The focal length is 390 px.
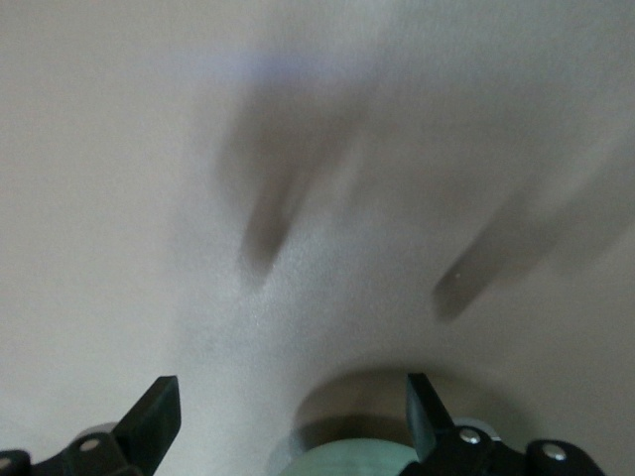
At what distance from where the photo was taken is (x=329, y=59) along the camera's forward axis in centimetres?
13.2

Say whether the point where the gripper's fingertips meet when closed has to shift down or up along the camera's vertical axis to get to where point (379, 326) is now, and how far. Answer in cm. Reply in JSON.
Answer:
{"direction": "up", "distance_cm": 1.9}

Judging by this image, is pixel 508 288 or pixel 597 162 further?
pixel 508 288

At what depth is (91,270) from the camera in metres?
0.194

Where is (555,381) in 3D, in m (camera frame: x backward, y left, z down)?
(-0.177, -0.110, 0.066)

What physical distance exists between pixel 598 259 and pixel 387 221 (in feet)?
0.272

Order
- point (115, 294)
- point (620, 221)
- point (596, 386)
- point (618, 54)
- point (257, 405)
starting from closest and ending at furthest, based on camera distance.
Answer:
point (618, 54) → point (620, 221) → point (596, 386) → point (115, 294) → point (257, 405)

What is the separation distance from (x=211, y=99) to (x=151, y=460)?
12.7cm

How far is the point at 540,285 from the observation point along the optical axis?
157 millimetres

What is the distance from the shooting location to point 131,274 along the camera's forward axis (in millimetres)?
190

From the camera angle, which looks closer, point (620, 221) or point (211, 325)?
point (620, 221)

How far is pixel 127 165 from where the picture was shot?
6.42 inches

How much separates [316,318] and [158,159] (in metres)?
0.100

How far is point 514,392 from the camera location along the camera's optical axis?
18.4cm

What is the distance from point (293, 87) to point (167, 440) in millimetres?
135

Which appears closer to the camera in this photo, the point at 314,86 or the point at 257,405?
the point at 314,86

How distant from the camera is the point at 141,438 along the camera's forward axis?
117 mm

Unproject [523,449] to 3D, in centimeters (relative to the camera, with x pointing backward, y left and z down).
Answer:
(-20.0, -10.7, 11.1)

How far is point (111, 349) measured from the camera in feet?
0.718

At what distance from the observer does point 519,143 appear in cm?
13.3

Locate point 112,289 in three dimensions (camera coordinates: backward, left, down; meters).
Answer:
(-0.197, 0.107, 0.026)

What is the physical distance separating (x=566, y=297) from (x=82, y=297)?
0.233m

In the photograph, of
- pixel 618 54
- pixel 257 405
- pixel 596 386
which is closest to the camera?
pixel 618 54

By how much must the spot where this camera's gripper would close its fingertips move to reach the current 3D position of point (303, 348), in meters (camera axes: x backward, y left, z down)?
(-0.030, -0.002, -0.005)

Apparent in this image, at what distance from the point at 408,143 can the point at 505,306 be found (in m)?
0.083

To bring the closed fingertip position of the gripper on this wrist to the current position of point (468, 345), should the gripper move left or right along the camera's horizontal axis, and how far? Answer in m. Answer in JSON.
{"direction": "right", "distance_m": 0.079}

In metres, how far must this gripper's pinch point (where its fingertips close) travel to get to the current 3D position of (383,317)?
0.048
